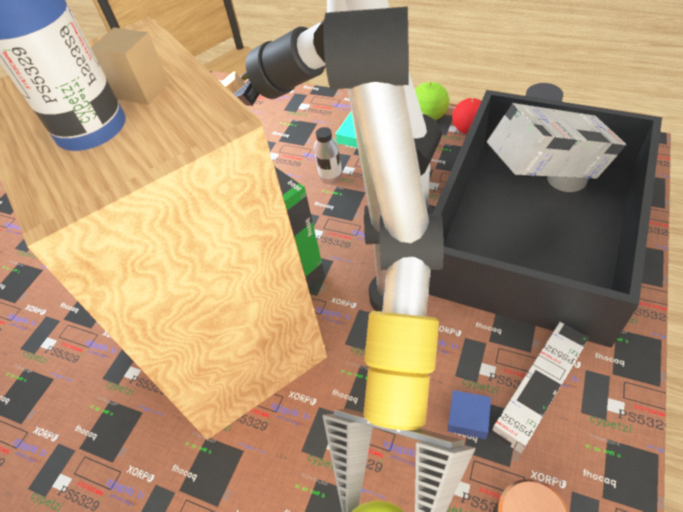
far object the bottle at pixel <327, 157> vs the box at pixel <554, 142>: The bottle.
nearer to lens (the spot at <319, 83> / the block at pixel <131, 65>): The block at pixel <131, 65>.
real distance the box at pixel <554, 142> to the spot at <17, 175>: 662 millimeters.
